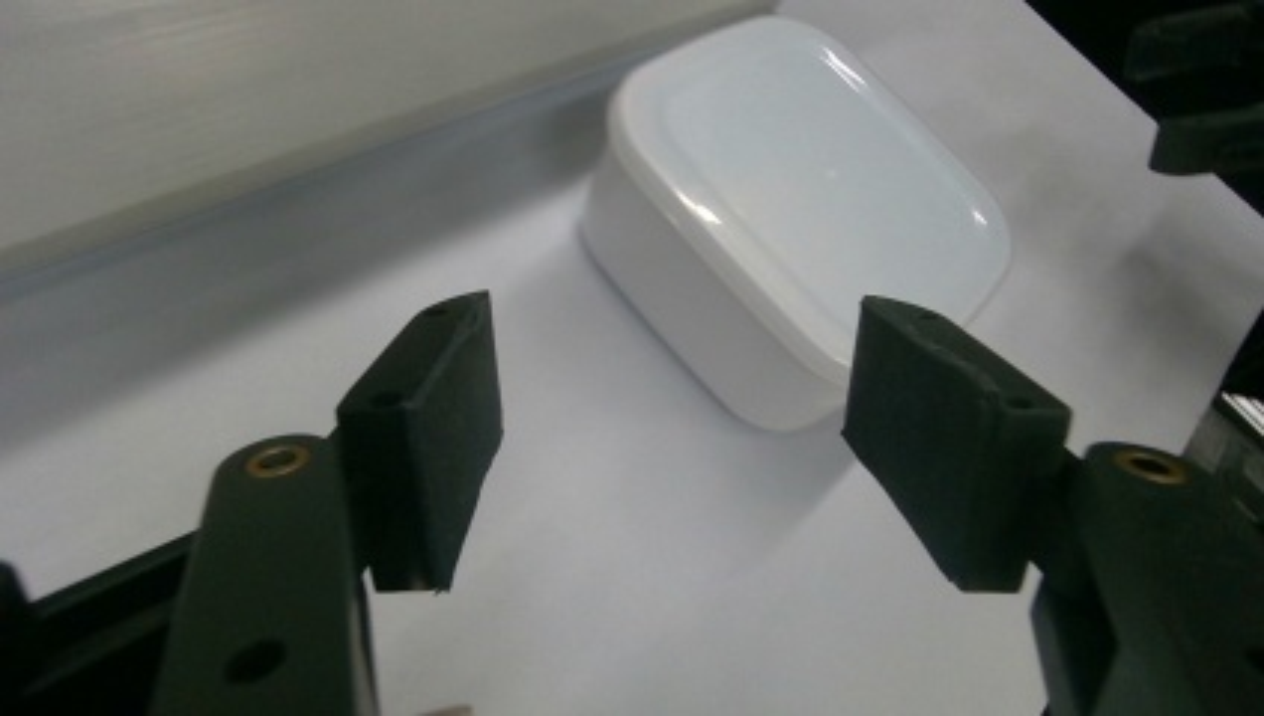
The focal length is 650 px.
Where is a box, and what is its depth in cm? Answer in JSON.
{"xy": [797, 210], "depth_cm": 19.1}
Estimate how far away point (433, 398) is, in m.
0.080
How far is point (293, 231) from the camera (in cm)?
20.3
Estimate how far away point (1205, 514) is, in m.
0.064
